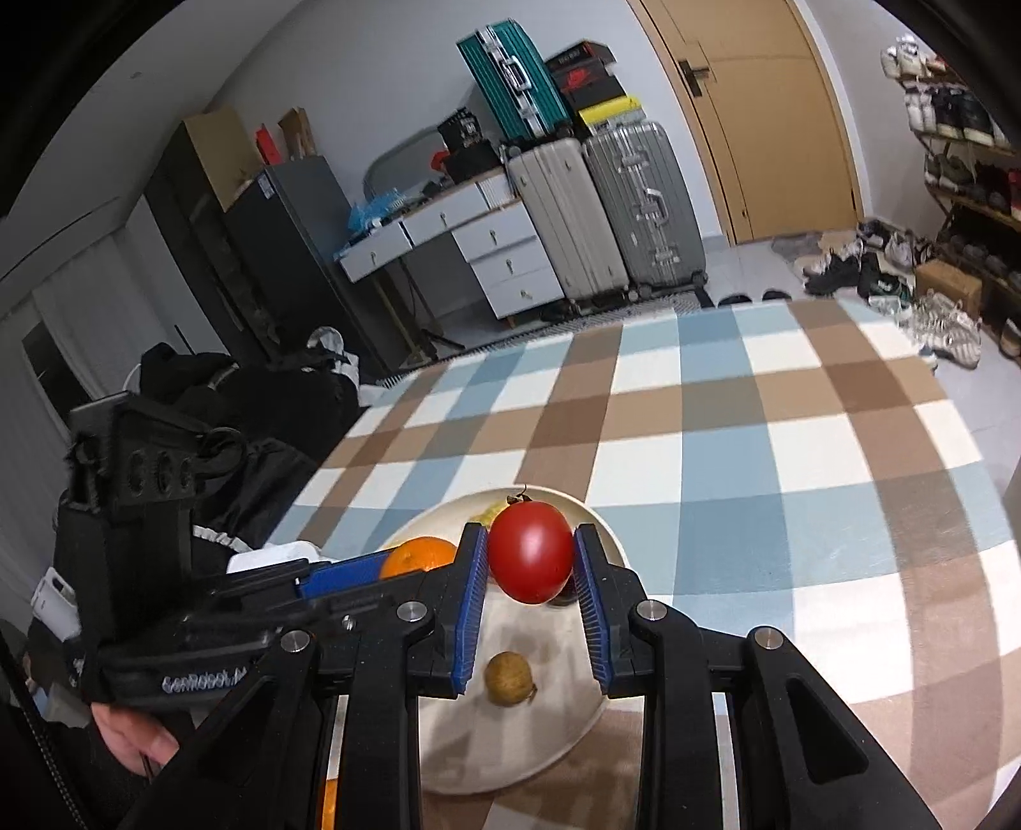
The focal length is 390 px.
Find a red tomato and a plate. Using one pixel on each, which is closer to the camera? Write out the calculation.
Red tomato: pixel (529, 537), depth ≈ 11.5 cm
Plate: pixel (476, 744), depth ≈ 15.6 cm
Compare the depths: 11.5 < 15.6
Closer to the camera: red tomato
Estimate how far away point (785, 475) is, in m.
0.209
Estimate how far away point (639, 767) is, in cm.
12.5
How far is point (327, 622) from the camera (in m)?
0.113
